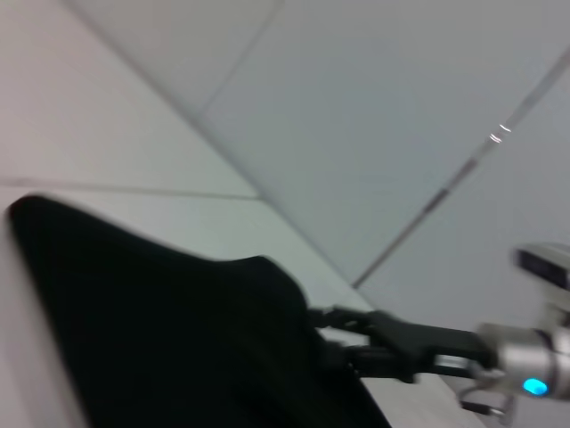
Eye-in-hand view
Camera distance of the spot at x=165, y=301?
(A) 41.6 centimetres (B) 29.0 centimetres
(A)
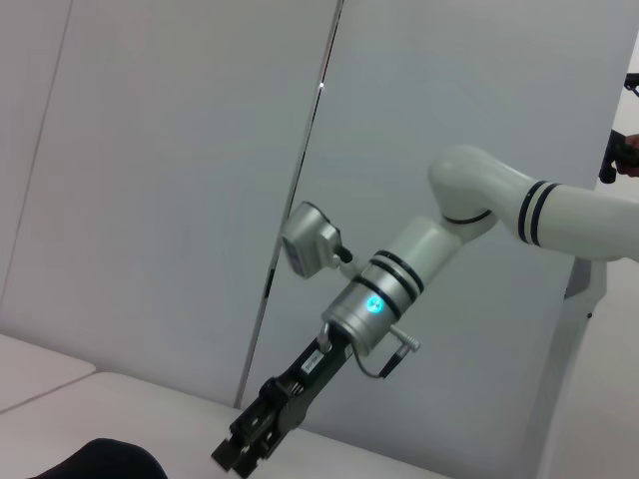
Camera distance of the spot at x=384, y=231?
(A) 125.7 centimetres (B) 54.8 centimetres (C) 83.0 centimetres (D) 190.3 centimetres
(C)
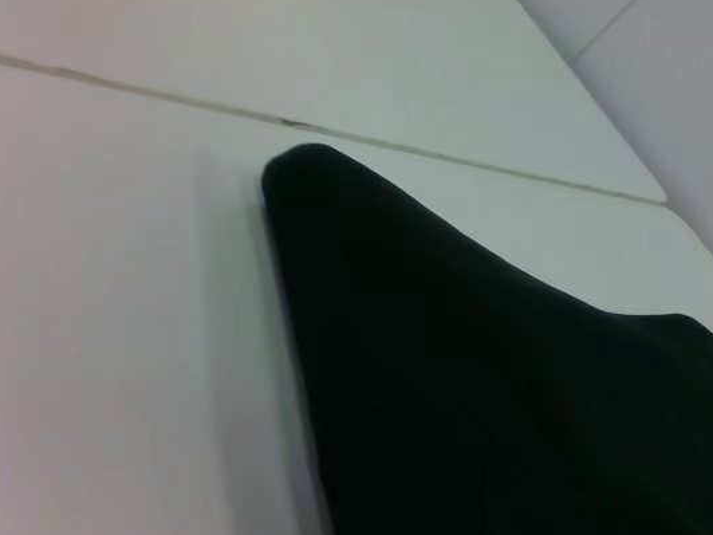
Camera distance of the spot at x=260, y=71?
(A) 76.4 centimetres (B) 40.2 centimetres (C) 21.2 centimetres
(B)
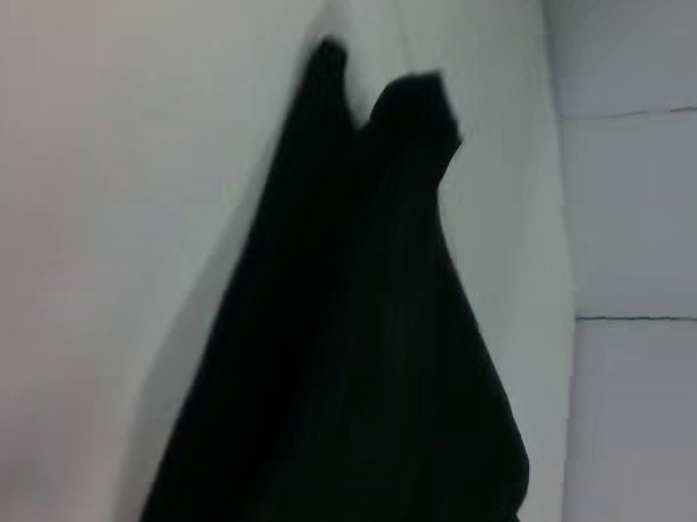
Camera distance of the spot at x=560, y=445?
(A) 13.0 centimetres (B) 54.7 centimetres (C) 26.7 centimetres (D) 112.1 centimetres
(D)
